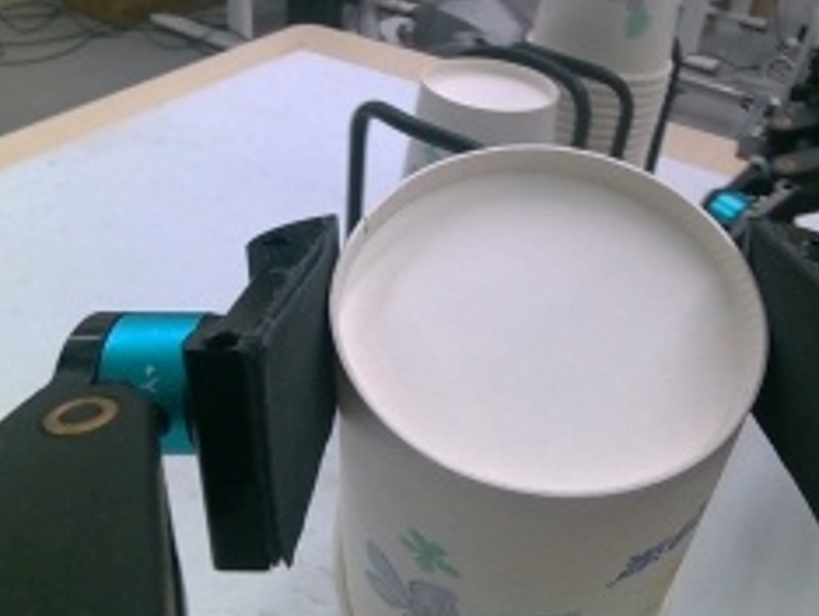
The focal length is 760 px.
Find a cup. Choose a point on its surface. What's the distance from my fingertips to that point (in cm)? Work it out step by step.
Where the fingertips would meet: pixel (537, 315), depth: about 11.4 cm
Cup: pixel (544, 372), depth: about 8.5 cm
Forward = object depth - fingertip depth = 8.5 - 11.4 = -2.9 cm
Right of the fingertips: about -0.2 cm
Down from the fingertips: about 0.5 cm
Straight-line distance = sqrt(forward^2 + right^2 + down^2) = sqrt((-2.9)^2 + (-0.2)^2 + 0.5^2) = 2.9 cm
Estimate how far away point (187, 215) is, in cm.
43.1
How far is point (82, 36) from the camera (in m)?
2.26
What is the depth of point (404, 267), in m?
0.09
